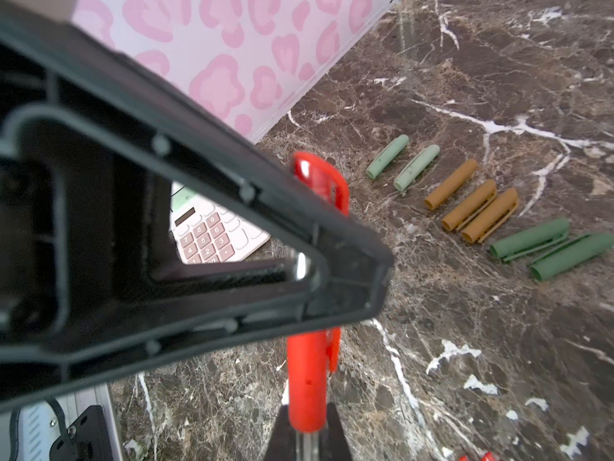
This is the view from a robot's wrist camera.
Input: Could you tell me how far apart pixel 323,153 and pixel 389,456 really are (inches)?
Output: 12.0
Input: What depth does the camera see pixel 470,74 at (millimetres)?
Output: 342
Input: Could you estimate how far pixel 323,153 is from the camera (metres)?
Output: 0.373
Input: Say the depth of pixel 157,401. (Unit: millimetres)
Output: 303
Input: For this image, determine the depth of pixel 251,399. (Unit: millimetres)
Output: 267
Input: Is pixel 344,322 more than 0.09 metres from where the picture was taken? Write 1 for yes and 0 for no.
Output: 0
